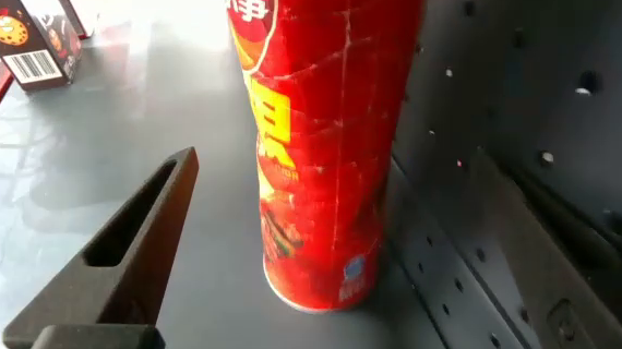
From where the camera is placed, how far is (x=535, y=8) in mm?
90

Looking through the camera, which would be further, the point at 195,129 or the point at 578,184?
the point at 195,129

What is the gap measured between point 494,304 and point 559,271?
0.217 feet

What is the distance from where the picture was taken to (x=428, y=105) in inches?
5.85

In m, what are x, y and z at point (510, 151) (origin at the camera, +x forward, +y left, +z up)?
(0.110, -0.062, 0.007)

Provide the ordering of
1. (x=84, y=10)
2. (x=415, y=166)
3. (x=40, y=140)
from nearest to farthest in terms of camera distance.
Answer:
(x=415, y=166), (x=40, y=140), (x=84, y=10)

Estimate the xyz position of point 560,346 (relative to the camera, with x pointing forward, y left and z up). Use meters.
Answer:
(0.078, -0.055, -0.038)

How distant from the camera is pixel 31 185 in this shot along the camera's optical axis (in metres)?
0.27

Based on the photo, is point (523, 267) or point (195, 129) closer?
point (523, 267)

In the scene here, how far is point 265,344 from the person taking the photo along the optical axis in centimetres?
19.2

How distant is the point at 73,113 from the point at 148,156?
10.9 cm

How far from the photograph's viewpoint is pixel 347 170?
126 mm

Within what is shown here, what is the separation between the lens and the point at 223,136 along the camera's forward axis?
12.12 inches

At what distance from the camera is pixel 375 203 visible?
0.15 metres

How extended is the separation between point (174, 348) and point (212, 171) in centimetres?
13.0

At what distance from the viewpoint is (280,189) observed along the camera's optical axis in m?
0.14

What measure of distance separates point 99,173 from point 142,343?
262 millimetres

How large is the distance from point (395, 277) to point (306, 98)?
5.67 inches

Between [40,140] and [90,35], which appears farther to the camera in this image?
[90,35]

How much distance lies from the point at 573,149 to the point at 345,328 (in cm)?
14.6

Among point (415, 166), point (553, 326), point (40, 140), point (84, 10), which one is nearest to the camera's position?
point (553, 326)

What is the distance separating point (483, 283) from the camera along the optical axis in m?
0.14

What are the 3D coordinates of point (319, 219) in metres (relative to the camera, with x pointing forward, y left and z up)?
(0.141, -0.003, -0.018)
